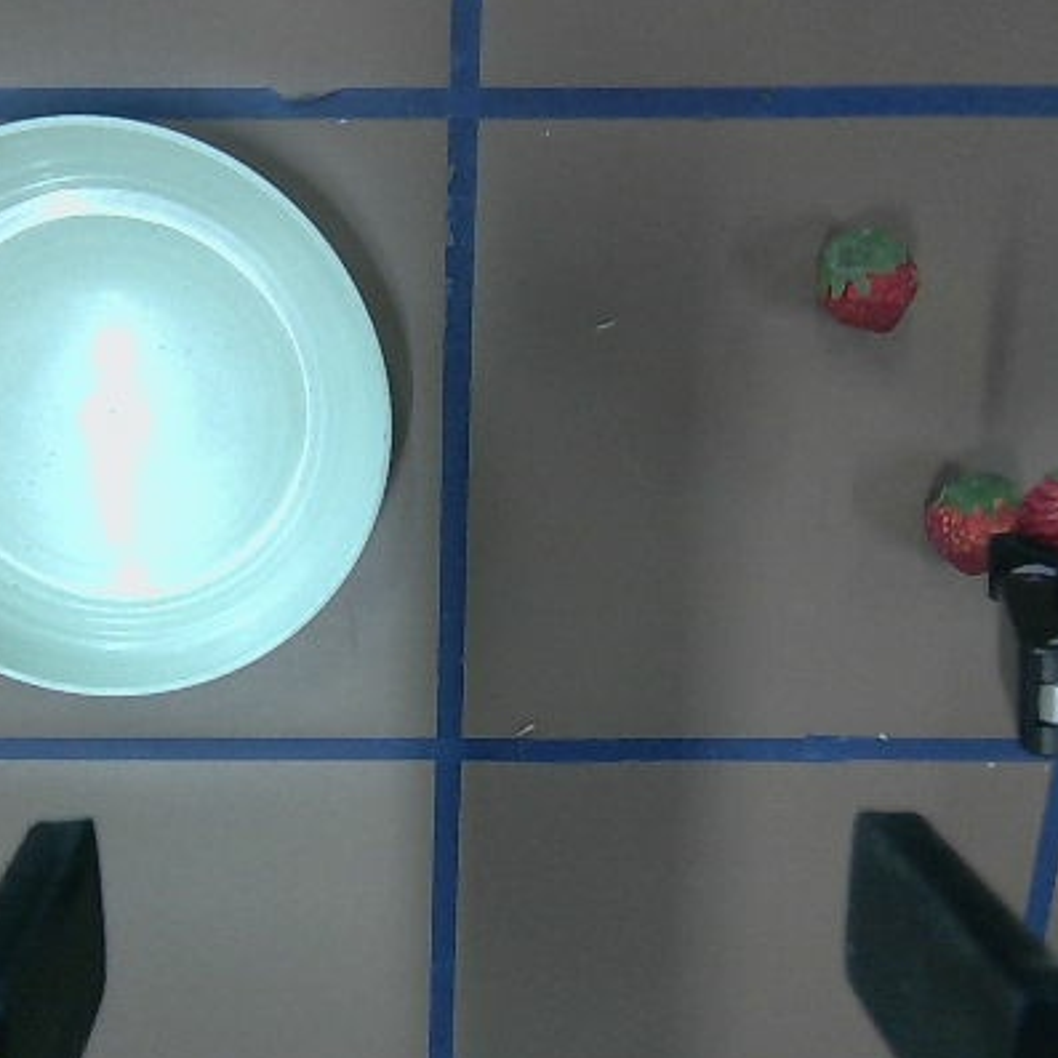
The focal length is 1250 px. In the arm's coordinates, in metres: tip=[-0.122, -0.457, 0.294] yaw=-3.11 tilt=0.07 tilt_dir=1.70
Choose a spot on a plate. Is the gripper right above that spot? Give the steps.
Plate: pixel (99, 409)
Going straight down, the gripper lands at: (428, 418)
Offset right in the image ≈ -0.116 m
Offset up in the image ≈ 0.007 m
Image right, in the arm's axes = (cos(yaw), sin(yaw)) = (cos(-3.11), sin(-3.11)) = (-1.000, -0.032)
Image up, in the arm's axes = (-sin(yaw), cos(yaw)) = (0.032, -1.000)
Move = offset right × image right + offset up × image up = -0.116 × (-1.000, -0.032) + 0.007 × (0.032, -1.000) = (0.116, -0.003) m
Goal = tip + move = (-0.122, -0.457) + (0.116, -0.003) = (-0.006, -0.460) m
Length of the move = √(0.116² + (-0.003)²) = 0.116 m
Lined up (within 0.02 m)? 0.116 ≥ 0.02, so no
